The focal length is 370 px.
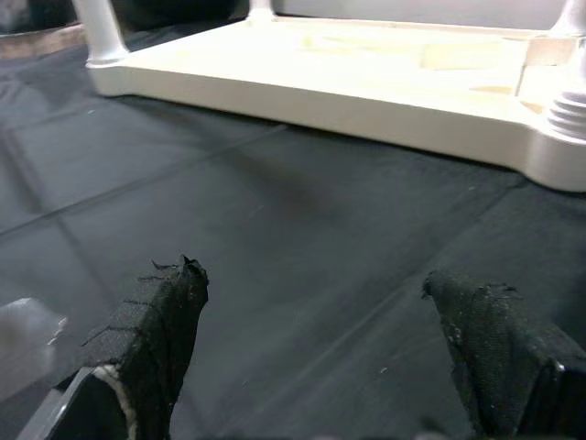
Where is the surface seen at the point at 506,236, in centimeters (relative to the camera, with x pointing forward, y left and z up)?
(20.2, -11.3, -0.8)

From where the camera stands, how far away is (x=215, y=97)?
1.230ft

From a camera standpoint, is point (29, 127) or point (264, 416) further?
point (29, 127)

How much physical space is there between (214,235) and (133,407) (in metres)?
0.156

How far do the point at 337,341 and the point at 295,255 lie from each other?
59 millimetres

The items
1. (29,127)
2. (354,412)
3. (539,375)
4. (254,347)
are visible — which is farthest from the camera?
(29,127)

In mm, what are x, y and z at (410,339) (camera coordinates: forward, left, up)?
(154, -46, -49)

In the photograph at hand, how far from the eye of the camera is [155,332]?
0.245 feet

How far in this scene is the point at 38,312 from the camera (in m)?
0.178

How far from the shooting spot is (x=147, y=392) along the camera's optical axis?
0.236 feet

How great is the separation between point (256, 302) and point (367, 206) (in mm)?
98

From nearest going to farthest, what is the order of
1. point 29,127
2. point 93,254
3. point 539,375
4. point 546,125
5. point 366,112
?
point 539,375, point 93,254, point 546,125, point 366,112, point 29,127

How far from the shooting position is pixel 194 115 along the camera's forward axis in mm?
376

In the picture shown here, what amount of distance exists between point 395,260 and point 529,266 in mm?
64

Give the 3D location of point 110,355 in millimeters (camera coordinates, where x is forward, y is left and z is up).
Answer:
(64, 32, -23)

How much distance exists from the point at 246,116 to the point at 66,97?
24.2 cm

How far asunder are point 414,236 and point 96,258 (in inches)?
6.97

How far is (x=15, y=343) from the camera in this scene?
164mm

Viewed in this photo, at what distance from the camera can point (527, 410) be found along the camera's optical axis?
0.067 metres

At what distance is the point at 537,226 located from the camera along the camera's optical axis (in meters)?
0.207

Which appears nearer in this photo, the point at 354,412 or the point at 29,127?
the point at 354,412

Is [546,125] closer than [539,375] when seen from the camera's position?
No

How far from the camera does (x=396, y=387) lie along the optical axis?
5.42 inches
